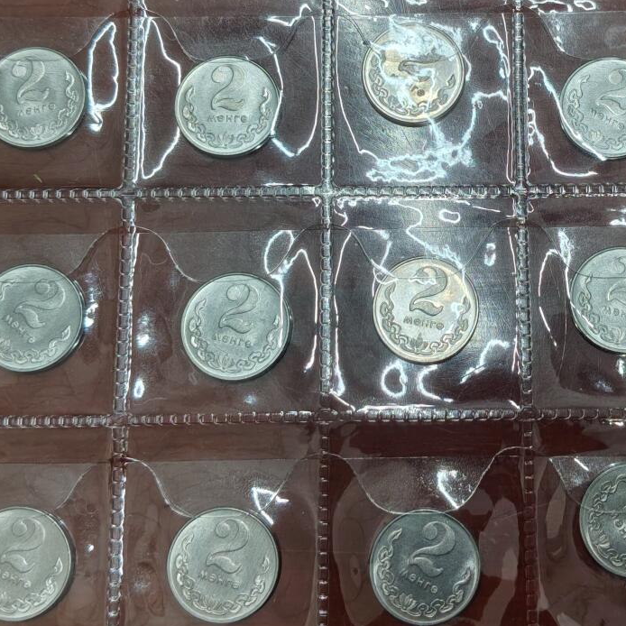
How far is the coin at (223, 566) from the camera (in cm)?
21.6
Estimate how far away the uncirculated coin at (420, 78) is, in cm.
23.2
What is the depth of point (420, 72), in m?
0.231
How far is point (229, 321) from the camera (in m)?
0.222
